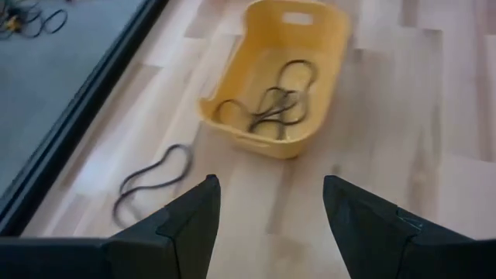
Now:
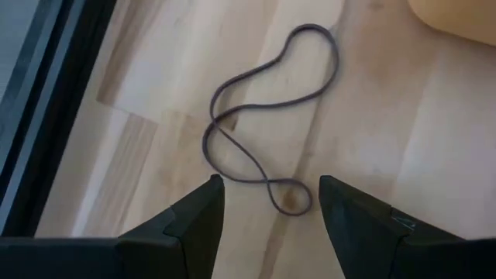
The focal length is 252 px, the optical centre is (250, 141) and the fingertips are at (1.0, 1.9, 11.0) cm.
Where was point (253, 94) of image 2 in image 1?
[145, 181]
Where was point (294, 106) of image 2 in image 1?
[165, 187]
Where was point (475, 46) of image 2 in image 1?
[258, 155]
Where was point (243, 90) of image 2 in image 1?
[140, 178]
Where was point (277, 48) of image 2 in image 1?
[161, 155]
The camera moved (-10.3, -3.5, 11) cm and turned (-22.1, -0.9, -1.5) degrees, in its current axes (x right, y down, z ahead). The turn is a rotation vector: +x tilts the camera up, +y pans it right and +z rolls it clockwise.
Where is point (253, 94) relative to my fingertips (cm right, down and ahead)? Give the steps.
Same point in image 1: (145, 181)
Lens distortion: small
With the camera's turn undone = (145, 181) rotated by (22.1, 0.9, 1.5) degrees = (148, 80)
Shift in x = 148 - 253 = -105 px
Pixels from centre = 148 - 250 = -102 px
Depth = (focal length × move right - pixels from centre × move ahead) / shift = (252 × (-10.3) - (-102) × 11) / (-105) = (-2595.6 - (-1122)) / (-105) = -1473.6 / (-105) = 14.0 cm
Right of the camera = (x - centre x) × depth / focal length = (253 - 250) × 14.0 / 252 = 0.2 cm
Down from the camera = (y - centre y) × depth / focal length = (94 - 141) × 14.0 / 252 = -2.6 cm
From the fingertips = (right, down, depth) - fingertips = (0.2, -2.6, 14.0) - (1.0, 1.9, 11.0) = (-0.8, -4.5, 3.0) cm
Would closing now pinch that exact spot? no
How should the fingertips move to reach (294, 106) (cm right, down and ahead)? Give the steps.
Same point in image 1: (165, 187)
Lens distortion: small
With the camera's turn undone = (165, 187) rotated by (22.1, 0.9, 1.5) degrees = (169, 86)
Shift in x = 169 - 294 = -125 px
Pixels from centre = 169 - 250 = -81 px
Depth = (focal length × move right - pixels from centre × move ahead) / shift = (252 × (-10.3) - (-81) × 11) / (-125) = (-2595.6 - (-891)) / (-125) = -1704.6 / (-125) = 13.6 cm
Right of the camera = (x - centre x) × depth / focal length = (294 - 250) × 13.6 / 252 = 2.4 cm
Down from the camera = (y - centre y) × depth / focal length = (106 - 141) × 13.6 / 252 = -1.9 cm
From the fingertips = (right, down, depth) - fingertips = (2.4, -1.9, 13.6) - (1.0, 1.9, 11.0) = (1.4, -3.8, 2.6) cm
Would closing now pinch that exact spot? no
